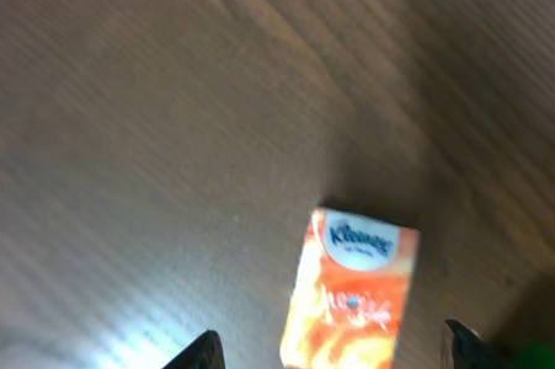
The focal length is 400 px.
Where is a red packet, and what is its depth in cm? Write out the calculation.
Position in the image: (357, 260)
Endpoints: (296, 285), (403, 309)
Size in pixels = √((403 - 296)² + (309 - 285)²) = 110 px
Actual size ≈ 5.2 cm
Depth = focal length · actual size / size in pixels = 400 · 5.2 / 110 = 18.9 cm
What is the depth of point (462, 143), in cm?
22.6
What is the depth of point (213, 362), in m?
0.087
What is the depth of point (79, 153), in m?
0.202
